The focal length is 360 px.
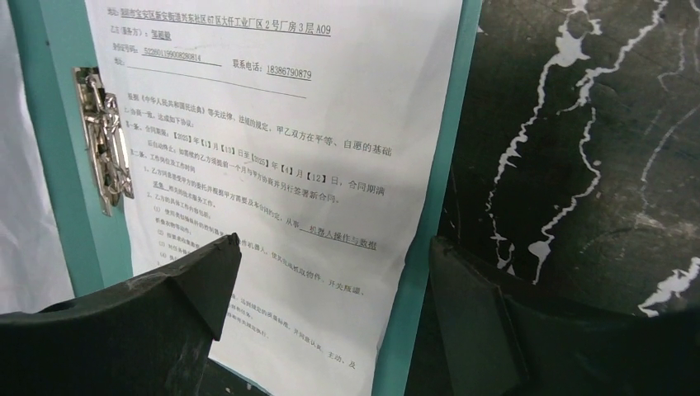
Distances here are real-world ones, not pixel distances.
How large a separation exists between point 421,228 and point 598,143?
0.069 m

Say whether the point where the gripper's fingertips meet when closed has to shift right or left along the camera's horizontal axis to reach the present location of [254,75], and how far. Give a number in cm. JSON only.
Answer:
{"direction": "left", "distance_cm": 3.6}

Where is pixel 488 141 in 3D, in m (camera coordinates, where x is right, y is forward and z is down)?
(0.050, 0.129, -0.022)

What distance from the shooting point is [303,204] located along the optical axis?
0.174 metres

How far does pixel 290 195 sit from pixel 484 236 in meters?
0.091

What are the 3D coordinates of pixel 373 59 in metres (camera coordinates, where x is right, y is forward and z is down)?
(0.009, 0.135, -0.054)

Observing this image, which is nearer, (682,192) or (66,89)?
(682,192)

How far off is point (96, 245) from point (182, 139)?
0.495 feet

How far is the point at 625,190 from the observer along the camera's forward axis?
0.115 meters

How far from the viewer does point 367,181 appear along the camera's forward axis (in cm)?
15.3

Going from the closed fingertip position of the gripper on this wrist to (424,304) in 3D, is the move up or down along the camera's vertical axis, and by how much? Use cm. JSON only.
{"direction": "down", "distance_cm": 3.0}

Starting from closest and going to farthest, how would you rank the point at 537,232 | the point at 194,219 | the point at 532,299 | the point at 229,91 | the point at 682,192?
the point at 532,299
the point at 682,192
the point at 537,232
the point at 229,91
the point at 194,219

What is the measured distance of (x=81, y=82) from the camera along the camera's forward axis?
22.4cm

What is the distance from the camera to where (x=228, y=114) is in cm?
17.8

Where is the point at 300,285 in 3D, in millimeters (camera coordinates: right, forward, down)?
(-27, 194, 46)

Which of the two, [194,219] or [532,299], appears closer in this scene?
[532,299]

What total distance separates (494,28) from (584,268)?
3.54 inches

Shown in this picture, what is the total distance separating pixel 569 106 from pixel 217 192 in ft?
0.563

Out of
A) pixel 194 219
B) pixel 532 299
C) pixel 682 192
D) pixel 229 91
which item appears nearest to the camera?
pixel 532 299

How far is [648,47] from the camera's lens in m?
0.101

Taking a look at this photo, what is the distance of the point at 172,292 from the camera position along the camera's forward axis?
93 millimetres

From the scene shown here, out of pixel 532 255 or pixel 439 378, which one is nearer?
pixel 532 255

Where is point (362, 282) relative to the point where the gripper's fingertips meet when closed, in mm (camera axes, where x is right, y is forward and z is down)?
(14, 24, 21)

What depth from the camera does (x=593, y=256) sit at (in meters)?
0.125

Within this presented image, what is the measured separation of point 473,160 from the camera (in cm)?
13.4

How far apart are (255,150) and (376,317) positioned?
0.334 ft

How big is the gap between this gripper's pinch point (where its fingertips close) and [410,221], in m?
0.034
